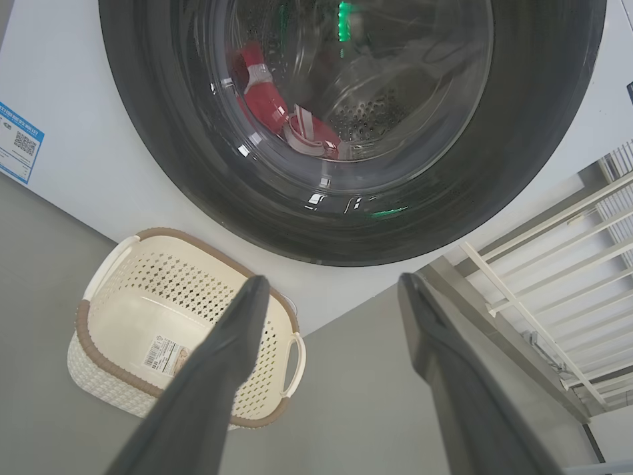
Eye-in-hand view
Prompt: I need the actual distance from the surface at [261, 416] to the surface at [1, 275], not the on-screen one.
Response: 38.8 cm

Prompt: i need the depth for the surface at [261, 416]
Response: 44.9 cm

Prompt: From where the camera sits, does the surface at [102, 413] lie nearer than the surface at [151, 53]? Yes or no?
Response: no

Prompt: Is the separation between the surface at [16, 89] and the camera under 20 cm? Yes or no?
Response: no

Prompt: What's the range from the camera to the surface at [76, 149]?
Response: 43.8 cm

